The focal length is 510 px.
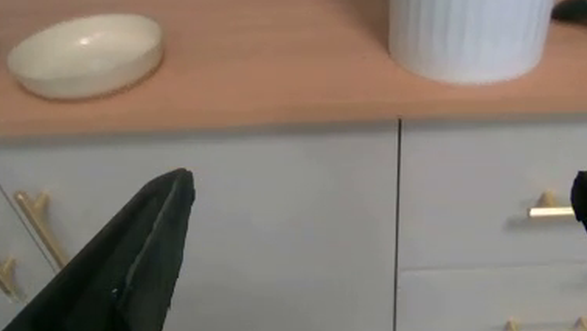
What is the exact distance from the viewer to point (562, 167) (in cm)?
47.0

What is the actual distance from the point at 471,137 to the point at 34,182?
421 mm

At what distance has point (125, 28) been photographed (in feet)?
1.804

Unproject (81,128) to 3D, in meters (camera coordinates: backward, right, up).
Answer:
(-0.453, -0.177, 0.031)

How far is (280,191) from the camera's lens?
506 mm

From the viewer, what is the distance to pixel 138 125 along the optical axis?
44.8 cm

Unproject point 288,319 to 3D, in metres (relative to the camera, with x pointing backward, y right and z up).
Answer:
(-0.647, -0.006, -0.198)

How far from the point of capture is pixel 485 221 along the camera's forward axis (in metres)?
0.519

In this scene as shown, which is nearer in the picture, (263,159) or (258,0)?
(263,159)

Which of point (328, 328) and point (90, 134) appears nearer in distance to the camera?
point (90, 134)

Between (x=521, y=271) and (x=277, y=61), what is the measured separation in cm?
36.8

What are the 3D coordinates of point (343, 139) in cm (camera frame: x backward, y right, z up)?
(-45.8, 4.6, 2.4)

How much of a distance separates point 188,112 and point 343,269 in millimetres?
257

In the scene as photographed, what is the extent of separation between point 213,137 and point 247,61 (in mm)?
90

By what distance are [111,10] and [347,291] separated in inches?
17.72

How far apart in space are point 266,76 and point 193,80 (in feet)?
0.223

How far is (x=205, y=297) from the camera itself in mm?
630

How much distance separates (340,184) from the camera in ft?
1.618

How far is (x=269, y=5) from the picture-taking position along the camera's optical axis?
62.5 centimetres

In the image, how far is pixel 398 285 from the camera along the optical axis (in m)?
0.589

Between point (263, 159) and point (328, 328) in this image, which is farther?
point (328, 328)
